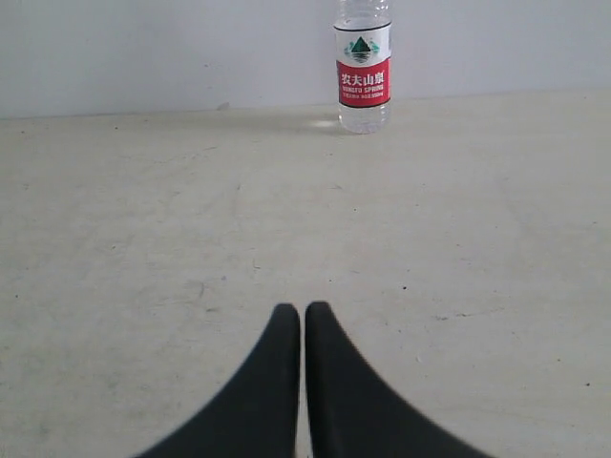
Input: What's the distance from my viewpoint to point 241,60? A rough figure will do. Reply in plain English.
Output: Point 241,60 sits about 65 centimetres away.
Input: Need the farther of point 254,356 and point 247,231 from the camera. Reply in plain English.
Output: The farther one is point 247,231.
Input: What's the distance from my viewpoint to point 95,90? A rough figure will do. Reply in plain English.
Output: Estimated at 70 centimetres.
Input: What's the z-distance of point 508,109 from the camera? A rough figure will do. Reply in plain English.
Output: Close to 60 centimetres.
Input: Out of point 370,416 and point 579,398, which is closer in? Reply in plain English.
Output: Should be point 370,416.
